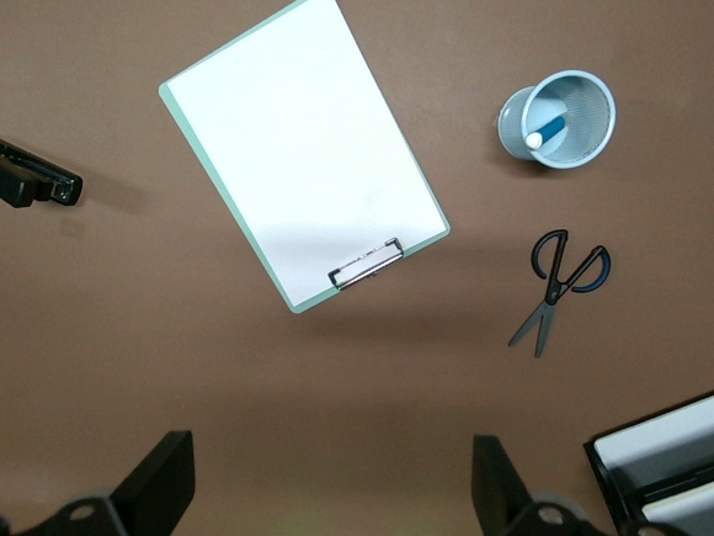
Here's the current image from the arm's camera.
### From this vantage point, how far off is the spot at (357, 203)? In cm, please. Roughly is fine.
It's roughly 57 cm from the lens.

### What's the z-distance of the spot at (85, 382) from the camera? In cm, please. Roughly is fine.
Looks like 63 cm.

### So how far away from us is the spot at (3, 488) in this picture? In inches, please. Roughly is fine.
Maybe 27 in.

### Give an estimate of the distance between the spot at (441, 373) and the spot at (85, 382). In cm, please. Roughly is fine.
Estimated: 47 cm.

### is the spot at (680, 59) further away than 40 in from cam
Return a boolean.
false

